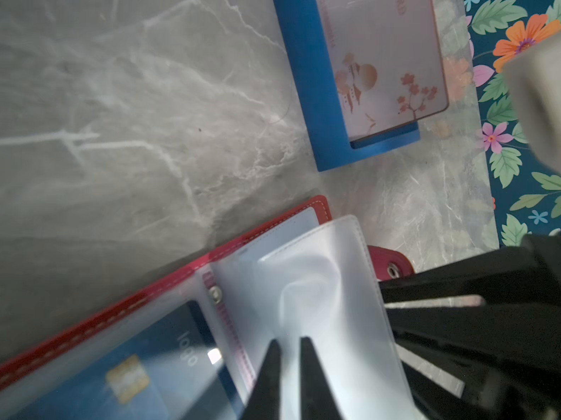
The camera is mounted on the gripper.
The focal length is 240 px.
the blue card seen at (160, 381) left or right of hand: Left
